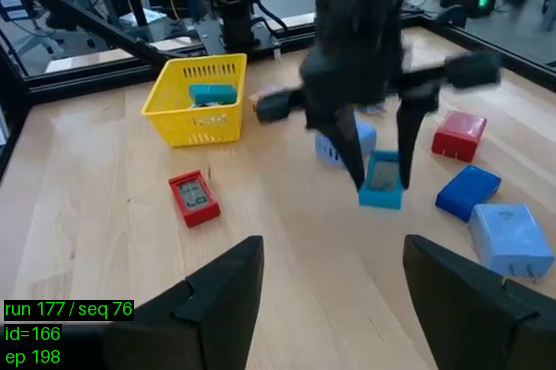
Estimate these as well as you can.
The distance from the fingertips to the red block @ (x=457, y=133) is 32 cm.
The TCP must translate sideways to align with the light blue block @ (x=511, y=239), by 15 cm to the right.
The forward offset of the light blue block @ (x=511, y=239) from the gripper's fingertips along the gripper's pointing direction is 15 cm.
